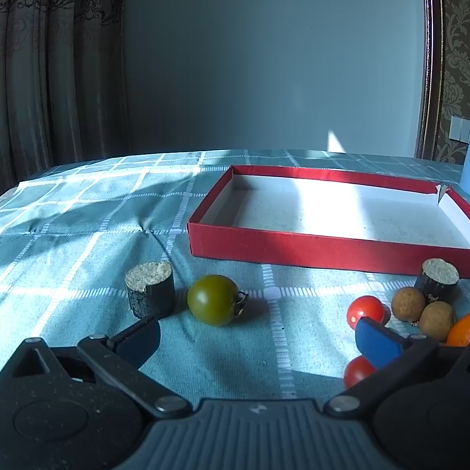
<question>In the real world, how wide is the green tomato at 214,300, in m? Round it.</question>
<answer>About 0.03 meters</answer>
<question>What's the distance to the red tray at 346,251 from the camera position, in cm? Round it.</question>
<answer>About 24 centimeters</answer>
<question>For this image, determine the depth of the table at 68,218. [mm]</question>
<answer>About 327 millimeters</answer>
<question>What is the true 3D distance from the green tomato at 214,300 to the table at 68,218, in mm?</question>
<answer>About 273 millimeters</answer>
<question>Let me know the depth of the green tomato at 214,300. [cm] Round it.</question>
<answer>About 18 centimeters</answer>
